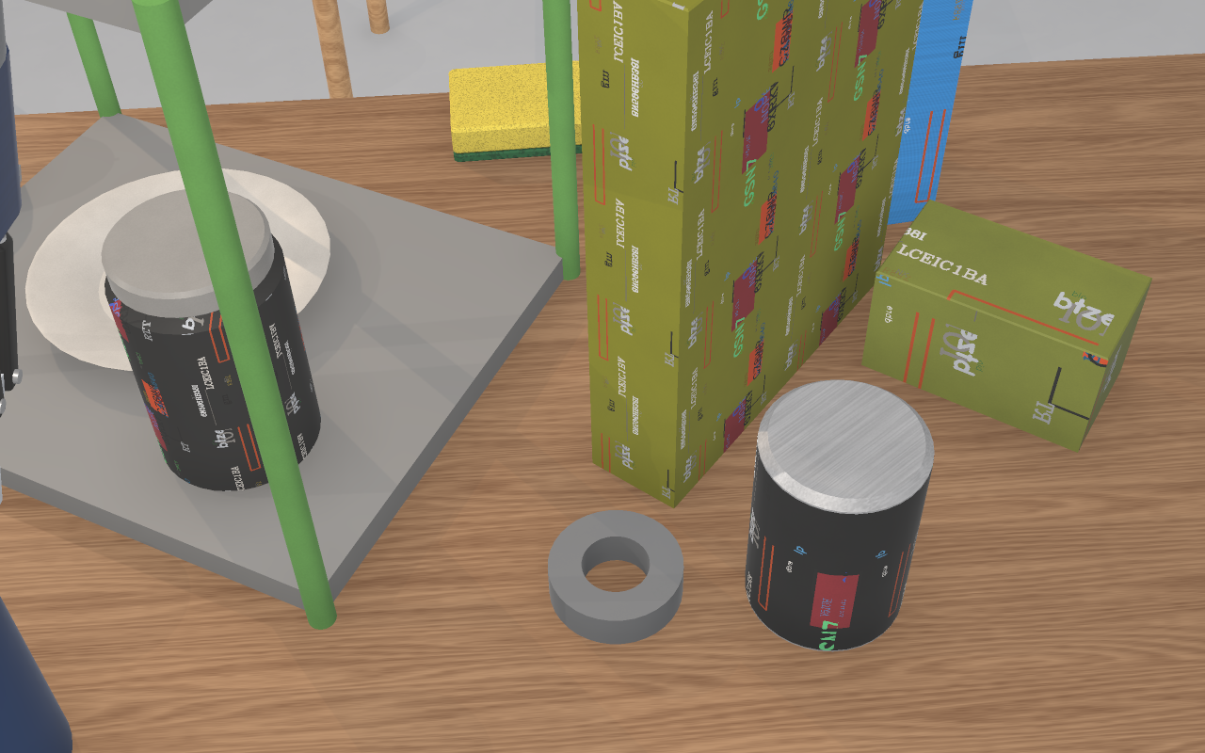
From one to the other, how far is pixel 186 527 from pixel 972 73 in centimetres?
58.9

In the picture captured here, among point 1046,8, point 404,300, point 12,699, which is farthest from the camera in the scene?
point 1046,8

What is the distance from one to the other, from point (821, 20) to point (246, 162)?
41.8 centimetres

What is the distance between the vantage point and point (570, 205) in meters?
0.814

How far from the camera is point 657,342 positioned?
2.168 ft

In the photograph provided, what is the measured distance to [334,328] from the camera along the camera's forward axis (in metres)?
0.805

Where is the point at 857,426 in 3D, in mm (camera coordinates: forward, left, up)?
(627, -108, -21)

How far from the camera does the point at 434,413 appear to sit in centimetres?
76.2

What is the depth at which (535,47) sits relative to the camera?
7.004ft

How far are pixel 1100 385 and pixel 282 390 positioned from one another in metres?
0.394

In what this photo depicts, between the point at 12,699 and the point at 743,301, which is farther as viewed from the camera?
the point at 743,301

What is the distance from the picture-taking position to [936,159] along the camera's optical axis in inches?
33.49

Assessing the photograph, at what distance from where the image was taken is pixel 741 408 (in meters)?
0.753

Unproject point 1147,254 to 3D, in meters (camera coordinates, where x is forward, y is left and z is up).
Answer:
(0.860, -0.316, 0.071)

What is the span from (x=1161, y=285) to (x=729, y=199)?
1.116ft

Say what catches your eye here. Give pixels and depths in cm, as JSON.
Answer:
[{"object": "jar", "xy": [195, 342], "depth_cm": 64.7}, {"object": "can", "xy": [835, 512], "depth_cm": 60.2}]

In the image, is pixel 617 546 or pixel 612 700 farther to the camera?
pixel 617 546

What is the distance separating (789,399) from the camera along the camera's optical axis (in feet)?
2.094
